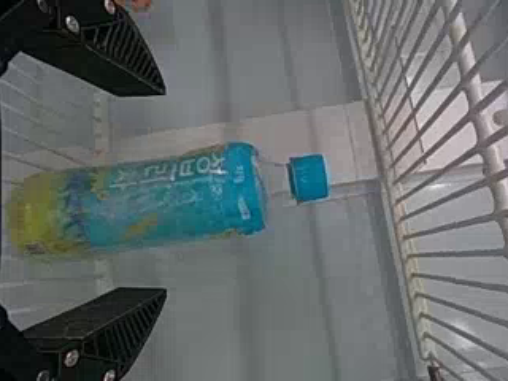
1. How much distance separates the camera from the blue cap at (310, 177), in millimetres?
228 millimetres
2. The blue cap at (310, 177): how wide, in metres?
0.027 metres
